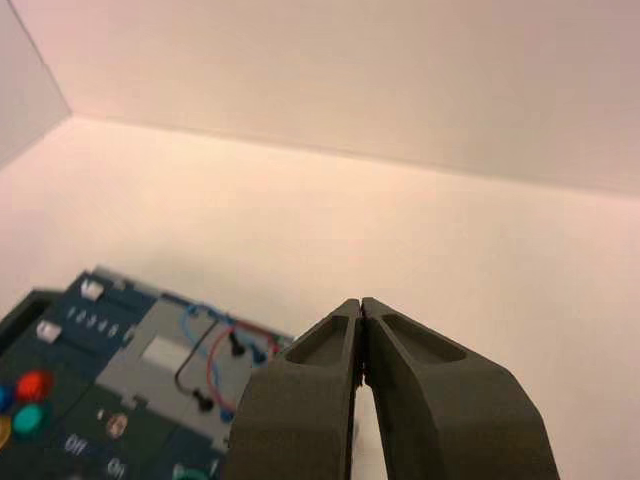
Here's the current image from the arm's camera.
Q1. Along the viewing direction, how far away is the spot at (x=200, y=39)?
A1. about 65.4 cm

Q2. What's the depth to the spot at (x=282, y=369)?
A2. about 8.6 cm

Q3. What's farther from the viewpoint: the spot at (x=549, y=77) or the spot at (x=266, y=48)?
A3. the spot at (x=266, y=48)

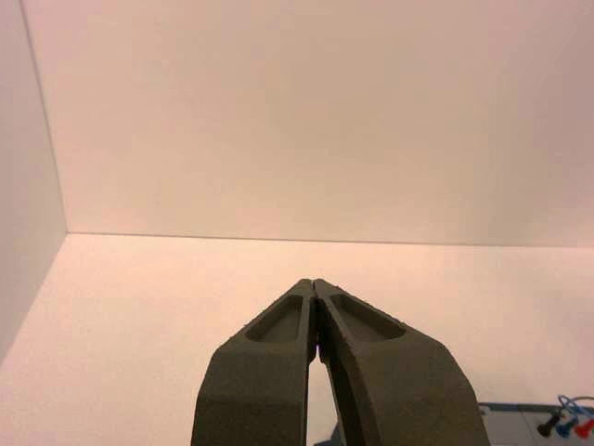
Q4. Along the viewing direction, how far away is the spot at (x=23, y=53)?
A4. about 50.5 cm

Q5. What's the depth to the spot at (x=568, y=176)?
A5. about 76.1 cm

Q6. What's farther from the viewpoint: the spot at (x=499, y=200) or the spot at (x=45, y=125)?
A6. the spot at (x=499, y=200)

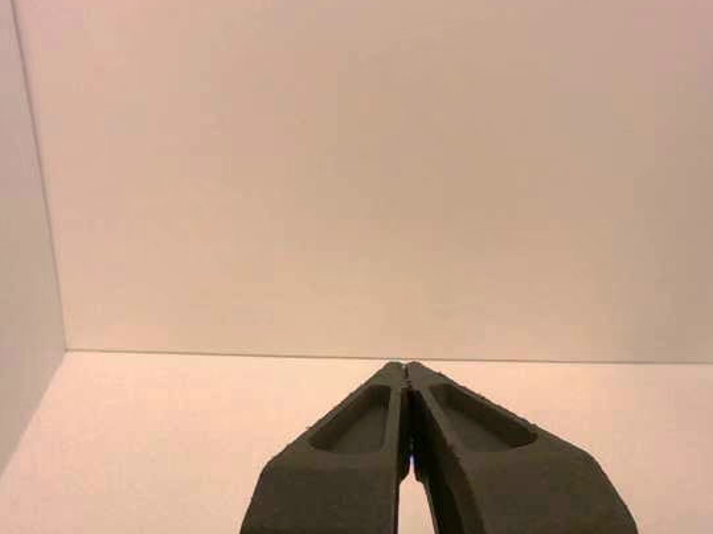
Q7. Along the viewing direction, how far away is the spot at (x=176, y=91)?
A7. about 58.2 cm

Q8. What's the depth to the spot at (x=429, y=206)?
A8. about 66.8 cm

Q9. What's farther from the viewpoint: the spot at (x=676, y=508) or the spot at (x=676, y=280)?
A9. the spot at (x=676, y=280)

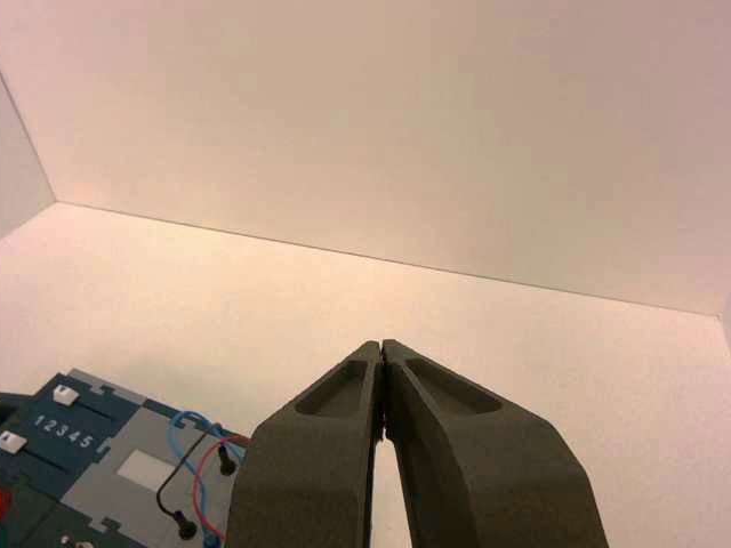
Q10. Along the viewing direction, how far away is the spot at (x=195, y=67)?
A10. about 64.4 cm

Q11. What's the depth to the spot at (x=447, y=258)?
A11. about 71.2 cm

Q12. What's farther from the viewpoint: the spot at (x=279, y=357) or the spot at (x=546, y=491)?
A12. the spot at (x=279, y=357)

